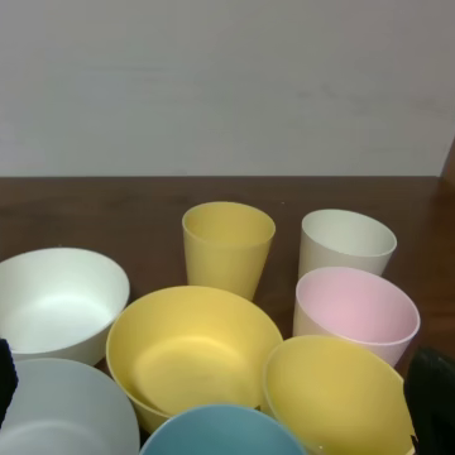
What's the remaining forward stroke to the light blue cup at (216, 429)?
about 6.5 cm
How far is the fingertip position from the pink cup at (354, 307)?
about 24.2 cm
How far are the gripper fingertips from the white bowl at (48, 298)?
about 29.7 cm
